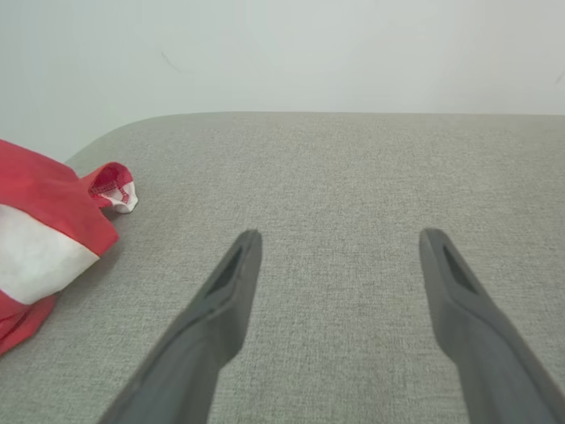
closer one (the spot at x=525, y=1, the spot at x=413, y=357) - The spot at x=413, y=357
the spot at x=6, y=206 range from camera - 0.225 metres
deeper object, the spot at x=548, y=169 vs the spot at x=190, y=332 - The spot at x=548, y=169
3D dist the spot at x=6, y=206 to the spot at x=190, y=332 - 0.196 metres
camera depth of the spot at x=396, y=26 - 0.544 metres
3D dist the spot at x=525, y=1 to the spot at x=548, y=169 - 0.340 metres
